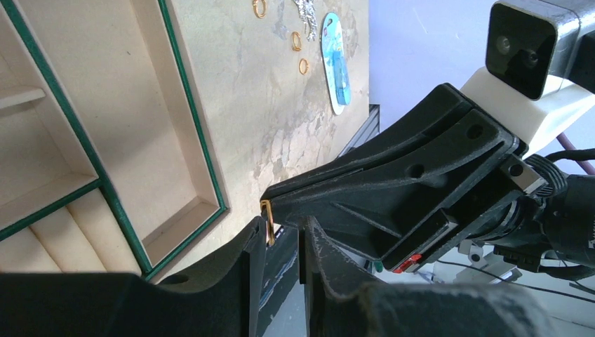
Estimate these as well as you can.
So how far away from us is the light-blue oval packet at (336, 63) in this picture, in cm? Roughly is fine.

50 cm

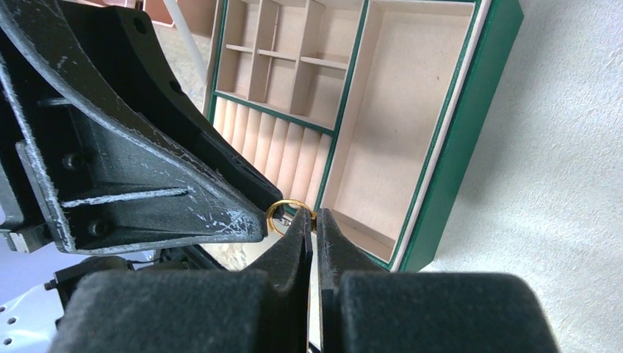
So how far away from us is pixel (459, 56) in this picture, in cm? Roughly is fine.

16 cm

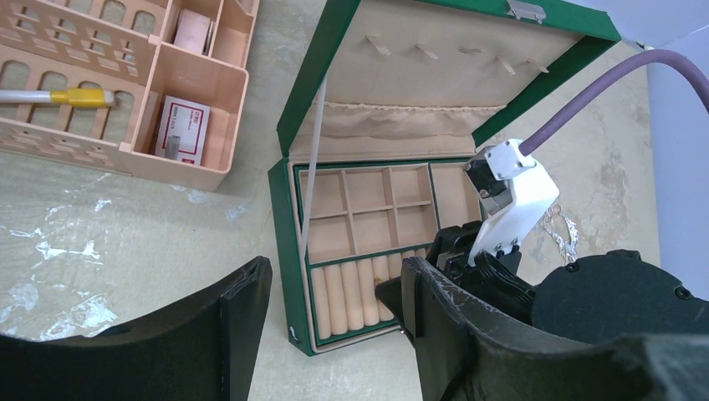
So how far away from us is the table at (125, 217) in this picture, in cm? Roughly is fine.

30 cm

